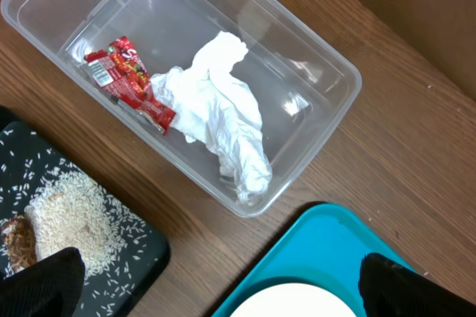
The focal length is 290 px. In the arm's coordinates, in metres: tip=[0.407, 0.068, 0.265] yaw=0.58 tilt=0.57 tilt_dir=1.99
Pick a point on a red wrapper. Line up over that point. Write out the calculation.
Red wrapper: at (120, 75)
Going straight down, the gripper lands at: (200, 212)
Error right in the image ≈ -0.100 m
Error up in the image ≈ 0.163 m
Image right, in the arm's axes = (cos(yaw), sin(yaw)) = (cos(0.58), sin(0.58)) = (0.836, 0.548)
Image up, in the arm's axes = (-sin(yaw), cos(yaw)) = (-0.548, 0.836)
Move = error right · image right + error up · image up = -0.100 · (0.836, 0.548) + 0.163 · (-0.548, 0.836) = (-0.173, 0.081) m
Goal = tip + move = (0.407, 0.068) + (-0.173, 0.081) = (0.234, 0.149) m
Length of the move = √((-0.173)² + 0.081²) = 0.191 m
Lined up already (within 0.02 m)? 0.191 ≥ 0.02, so no
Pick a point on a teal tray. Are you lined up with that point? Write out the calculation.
Teal tray: at (316, 255)
Going straight down, the gripper lands at: (200, 212)
Error right in the image ≈ 0.149 m
Error up in the image ≈ -0.055 m
Image right, in the arm's axes = (cos(yaw), sin(yaw)) = (cos(0.58), sin(0.58)) = (0.836, 0.548)
Image up, in the arm's axes = (-sin(yaw), cos(yaw)) = (-0.548, 0.836)
Move = error right · image right + error up · image up = 0.149 · (0.836, 0.548) + (-0.055) · (-0.548, 0.836) = (0.155, 0.036) m
Goal = tip + move = (0.407, 0.068) + (0.155, 0.036) = (0.562, 0.104) m
Length of the move = √(0.155² + 0.036²) = 0.159 m
Lined up (within 0.02 m)? 0.159 ≥ 0.02, so no
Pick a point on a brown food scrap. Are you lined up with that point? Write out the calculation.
Brown food scrap: at (17, 229)
Going straight down, the gripper lands at: (200, 212)
Error right in the image ≈ -0.208 m
Error up in the image ≈ -0.019 m
Image right, in the arm's axes = (cos(yaw), sin(yaw)) = (cos(0.58), sin(0.58)) = (0.836, 0.548)
Image up, in the arm's axes = (-sin(yaw), cos(yaw)) = (-0.548, 0.836)
Move = error right · image right + error up · image up = -0.208 · (0.836, 0.548) + (-0.019) · (-0.548, 0.836) = (-0.163, -0.130) m
Goal = tip + move = (0.407, 0.068) + (-0.163, -0.130) = (0.244, -0.062) m
Length of the move = √((-0.163)² + (-0.130)²) = 0.208 m
Lined up (within 0.02 m)? 0.208 ≥ 0.02, so no
